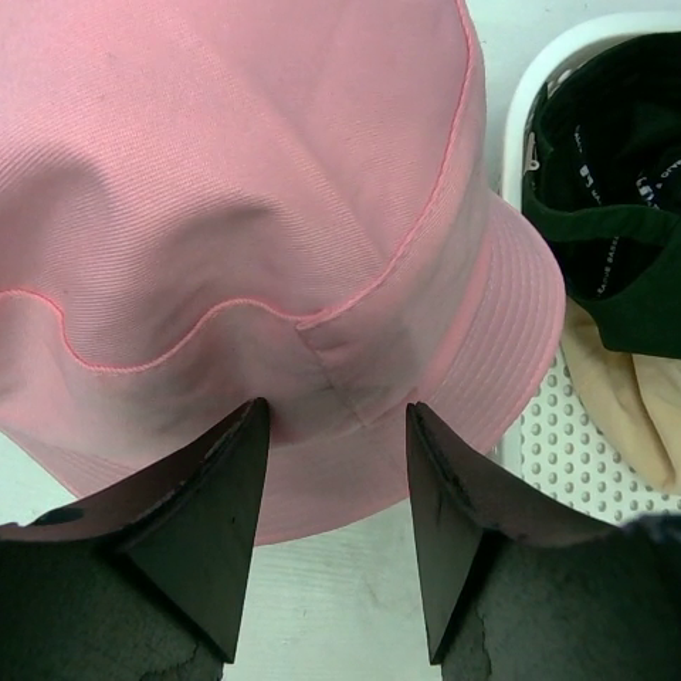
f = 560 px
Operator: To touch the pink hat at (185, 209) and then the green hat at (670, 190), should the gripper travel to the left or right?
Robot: right
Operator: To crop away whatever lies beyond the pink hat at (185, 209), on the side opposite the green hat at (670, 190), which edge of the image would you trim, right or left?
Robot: left
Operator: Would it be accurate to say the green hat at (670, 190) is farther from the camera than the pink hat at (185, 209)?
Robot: yes
